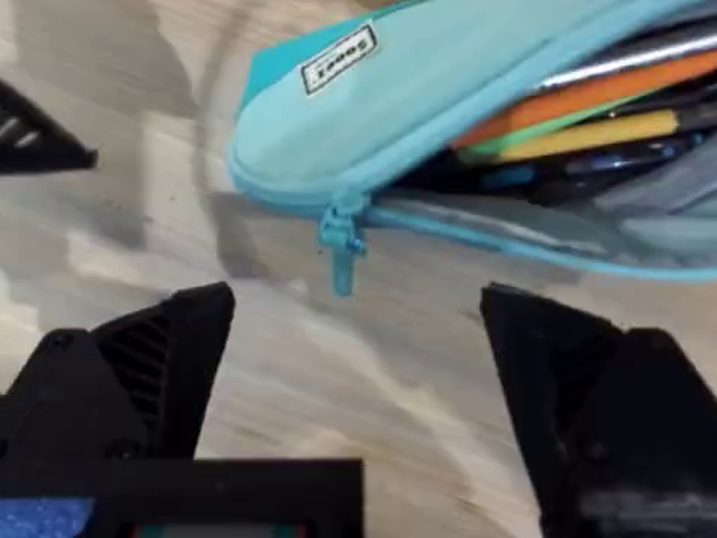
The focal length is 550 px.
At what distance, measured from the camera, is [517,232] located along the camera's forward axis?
0.185 m

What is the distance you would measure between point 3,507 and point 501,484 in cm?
30.9

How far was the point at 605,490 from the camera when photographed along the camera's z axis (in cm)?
10.2

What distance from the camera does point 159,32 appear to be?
24.6cm

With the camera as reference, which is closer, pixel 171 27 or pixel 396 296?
pixel 171 27

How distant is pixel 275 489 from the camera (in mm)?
96

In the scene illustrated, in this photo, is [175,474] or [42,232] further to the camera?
[42,232]

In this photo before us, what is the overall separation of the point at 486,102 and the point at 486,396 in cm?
20.4

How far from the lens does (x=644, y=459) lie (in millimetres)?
108

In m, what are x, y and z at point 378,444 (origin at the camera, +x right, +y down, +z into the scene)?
(0.012, 0.108, 0.339)

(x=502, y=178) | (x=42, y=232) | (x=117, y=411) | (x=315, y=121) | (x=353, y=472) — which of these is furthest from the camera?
(x=42, y=232)

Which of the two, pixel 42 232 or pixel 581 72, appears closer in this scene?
pixel 581 72

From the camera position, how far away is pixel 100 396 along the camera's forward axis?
12.4 centimetres

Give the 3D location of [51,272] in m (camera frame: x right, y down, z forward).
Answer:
(-0.168, 0.002, 0.298)

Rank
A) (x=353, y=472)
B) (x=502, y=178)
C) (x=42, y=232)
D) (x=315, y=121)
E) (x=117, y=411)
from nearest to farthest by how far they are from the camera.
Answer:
1. (x=353, y=472)
2. (x=117, y=411)
3. (x=315, y=121)
4. (x=502, y=178)
5. (x=42, y=232)

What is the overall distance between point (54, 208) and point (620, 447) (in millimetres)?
280

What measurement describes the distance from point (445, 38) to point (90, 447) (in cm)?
16.4

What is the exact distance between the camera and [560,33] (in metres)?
0.161

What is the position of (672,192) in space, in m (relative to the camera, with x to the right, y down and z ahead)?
(0.127, -0.031, 0.222)

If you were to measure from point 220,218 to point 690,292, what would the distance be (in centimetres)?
24.8

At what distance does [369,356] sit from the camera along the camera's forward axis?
31.2cm

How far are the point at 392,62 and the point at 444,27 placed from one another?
0.075ft

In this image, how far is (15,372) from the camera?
0.327 m
